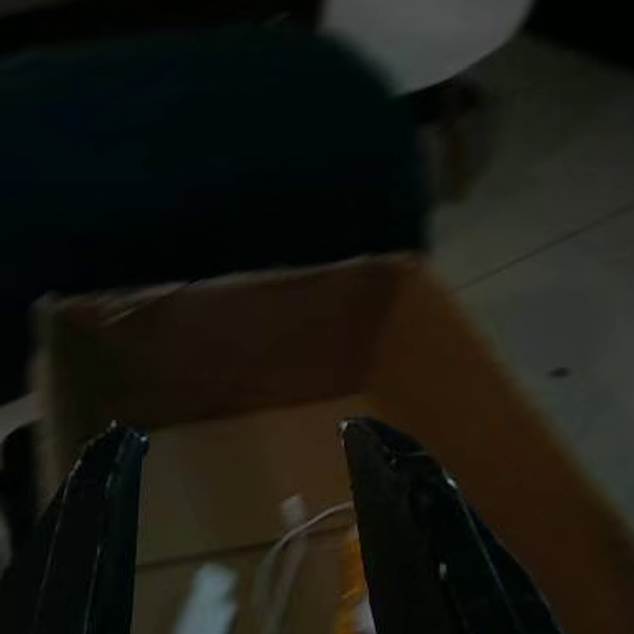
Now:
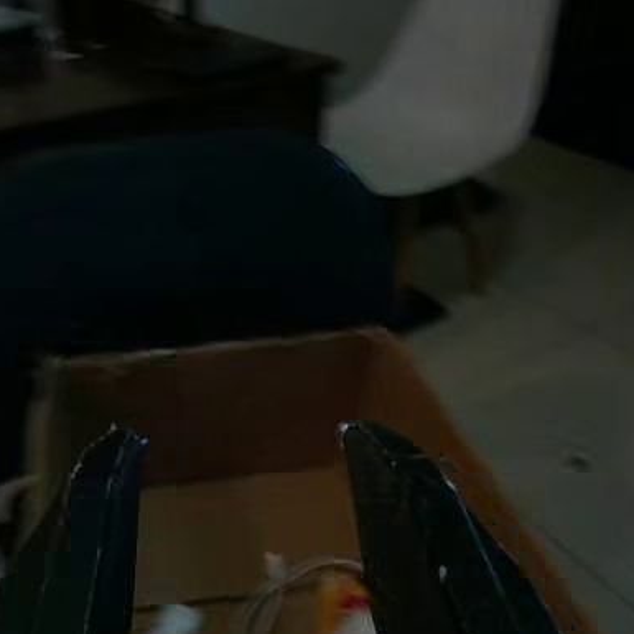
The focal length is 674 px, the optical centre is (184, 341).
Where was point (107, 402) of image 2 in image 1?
[108, 345]
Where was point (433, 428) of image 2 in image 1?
[474, 366]
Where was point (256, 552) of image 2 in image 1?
[274, 498]
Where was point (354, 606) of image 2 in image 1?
hidden
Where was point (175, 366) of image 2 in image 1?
[183, 303]
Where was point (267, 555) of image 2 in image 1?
[285, 499]
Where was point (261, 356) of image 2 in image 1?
[277, 288]
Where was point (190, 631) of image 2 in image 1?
[212, 586]
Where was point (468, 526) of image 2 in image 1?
on the gripper
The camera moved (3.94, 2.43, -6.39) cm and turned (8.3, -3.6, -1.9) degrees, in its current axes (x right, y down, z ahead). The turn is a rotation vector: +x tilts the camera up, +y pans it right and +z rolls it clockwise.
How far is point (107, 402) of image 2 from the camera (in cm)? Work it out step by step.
In image 1: (108, 345)
Lens distortion: small
With the camera's turn undone = (108, 345) rotated by (-8.3, 3.6, 1.9) degrees = (148, 441)
Shift in x = 148 − 107 = 41 px
Pixels from centre = 148 − 184 = -36 px
Depth = (focal length × move right − pixels from centre × move ahead) / shift = (674 × 3.94 − (-36) × (-6.39)) / 41 = (2655.56 − 230.04) / 41 = 2425.52 / 41 = 59.2 cm
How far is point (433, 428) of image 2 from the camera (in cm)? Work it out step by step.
In image 1: (474, 366)
Lens distortion: small
With the camera's turn undone = (474, 366) rotated by (-8.3, 3.6, 1.9) degrees = (529, 478)
Shift in x = 529 − 433 = 96 px
Pixels from centre = 529 − 184 = 345 px
Depth = (focal length × move right − pixels from centre × move ahead) / shift = (674 × 3.94 − 345 × (-6.39)) / 96 = (2655.56 − (-2204.55)) / 96 = 4860.11 / 96 = 50.6 cm
